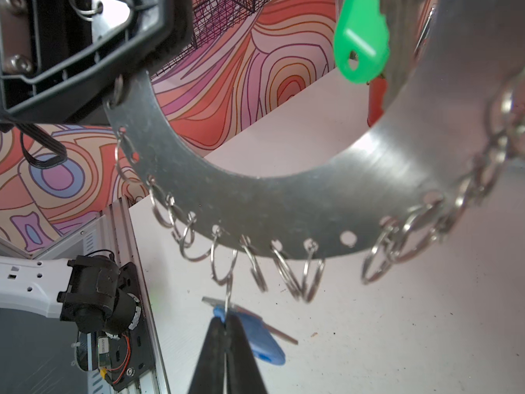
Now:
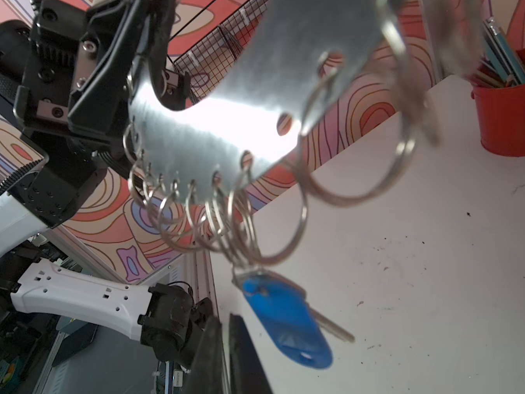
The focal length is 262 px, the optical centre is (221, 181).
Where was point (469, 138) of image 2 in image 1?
[359, 117]
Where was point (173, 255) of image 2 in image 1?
[86, 219]
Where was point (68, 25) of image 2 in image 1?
moved
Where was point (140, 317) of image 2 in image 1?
[59, 294]
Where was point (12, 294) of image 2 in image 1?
out of view
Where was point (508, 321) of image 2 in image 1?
[375, 259]
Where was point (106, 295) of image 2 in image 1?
[12, 276]
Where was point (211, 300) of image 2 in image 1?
[135, 264]
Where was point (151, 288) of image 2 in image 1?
[71, 262]
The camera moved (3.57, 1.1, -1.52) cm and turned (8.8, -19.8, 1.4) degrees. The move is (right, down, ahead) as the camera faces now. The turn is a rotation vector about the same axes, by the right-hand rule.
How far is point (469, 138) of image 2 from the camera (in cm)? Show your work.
In image 1: (359, 117)
Lens distortion: small
With the camera's turn undone = (359, 117) rotated by (-8.8, 19.8, -1.4) degrees = (498, 141)
Shift in x = 498 − 469 = 29 px
Pixels from centre = 498 − 221 = 277 px
Depth = (focal length × move right − pixels from centre × move ahead) ÷ shift = (262 × 3.57 − 277 × (-1.52)) ÷ 29 = (935.34 − (-421.04)) ÷ 29 = 1356.38 ÷ 29 = 46.8 cm
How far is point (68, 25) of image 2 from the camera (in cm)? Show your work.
In image 1: it moved, so can't triangulate
Depth ≈ 15.0 cm
